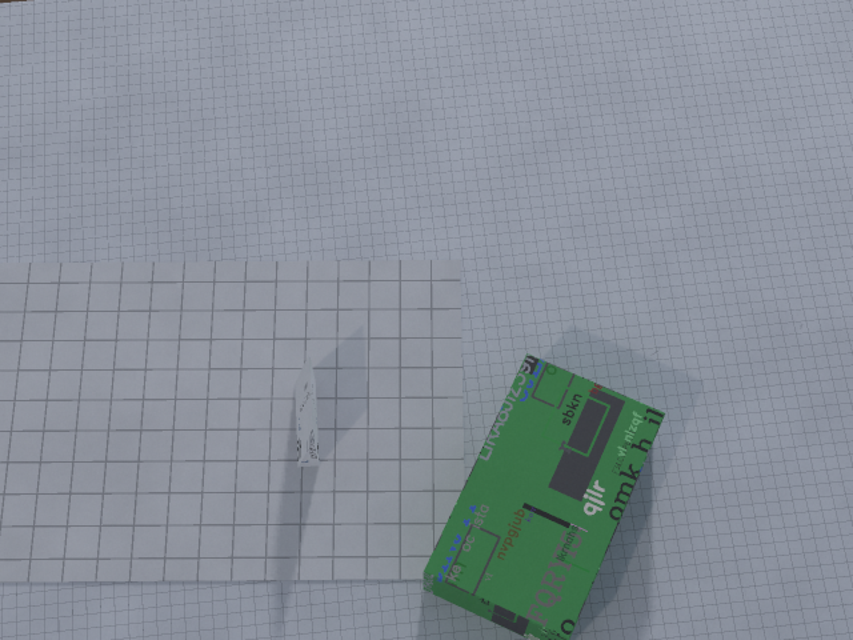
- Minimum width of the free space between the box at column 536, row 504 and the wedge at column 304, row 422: 0.090 meters
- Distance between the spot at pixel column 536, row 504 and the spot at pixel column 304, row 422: 0.148 meters
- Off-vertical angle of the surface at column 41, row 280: 90°
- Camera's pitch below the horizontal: 67°
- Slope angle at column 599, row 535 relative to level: 0°
